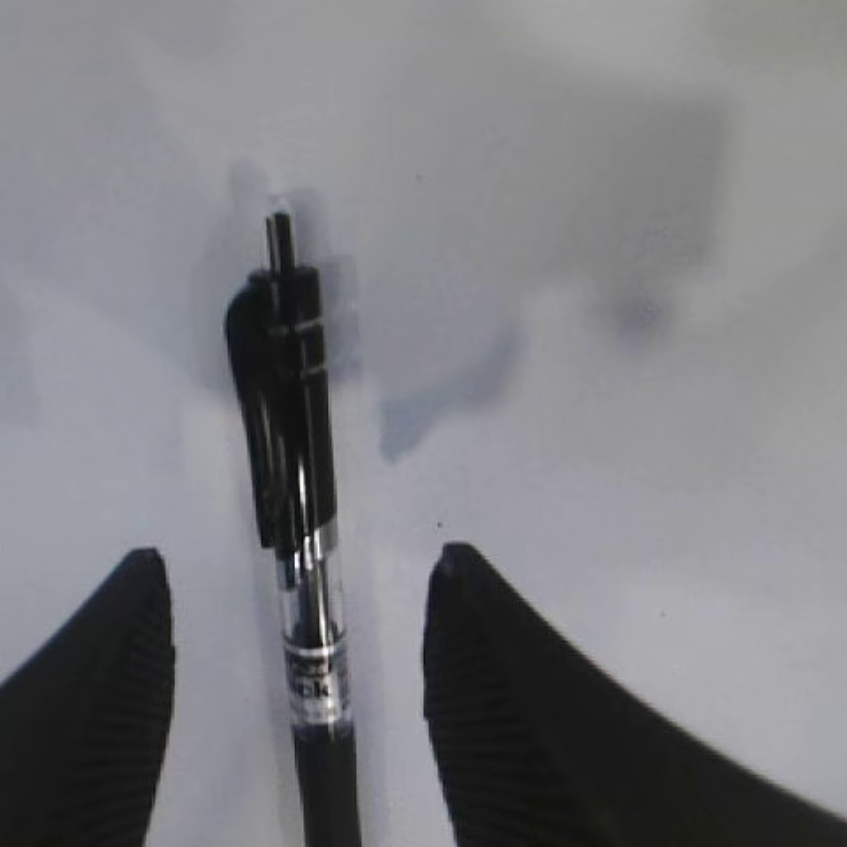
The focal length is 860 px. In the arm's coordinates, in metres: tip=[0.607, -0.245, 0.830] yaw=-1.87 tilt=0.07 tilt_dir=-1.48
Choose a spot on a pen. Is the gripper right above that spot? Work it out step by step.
Pen: pixel (297, 530)
Spot straight below the gripper: (282, 486)
Offset right in the image ≈ 0.002 m
Offset up in the image ≈ -0.008 m
Image right, in the arm's axes = (cos(yaw), sin(yaw)) = (cos(-1.87), sin(-1.87)) = (-0.295, -0.956)
Image up, in the arm's axes = (-sin(yaw), cos(yaw)) = (0.956, -0.295)
Move = offset right × image right + offset up × image up = 0.002 × (-0.295, -0.956) + (-0.008) × (0.956, -0.295) = (-0.008, 0.000) m
Target = tip + move = (0.607, -0.245) + (-0.008, 0.000) = (0.599, -0.245) m
Distance to move = √((-0.008)² + 0.000²) = 0.008 m
Lined up (within 0.02 m)? 0.008 < 0.02, so yes
